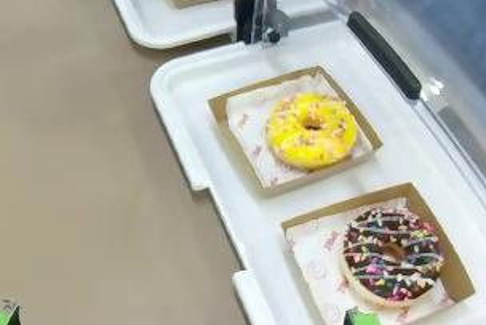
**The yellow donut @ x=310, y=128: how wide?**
approx. 94 millimeters

